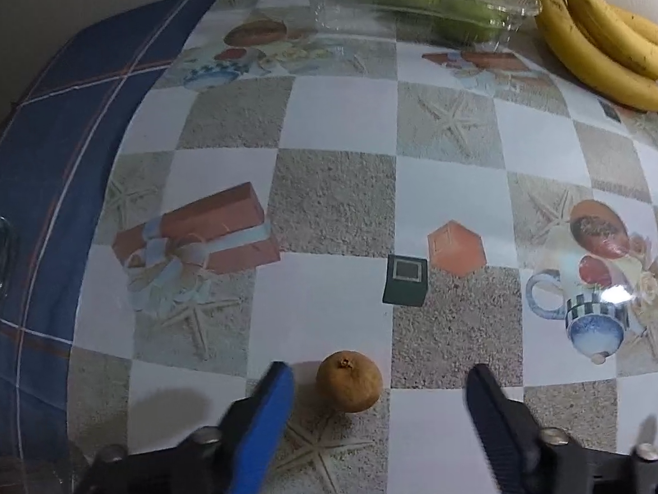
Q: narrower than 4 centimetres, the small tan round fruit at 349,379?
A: Yes.
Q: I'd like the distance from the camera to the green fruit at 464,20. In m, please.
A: 0.206 metres.
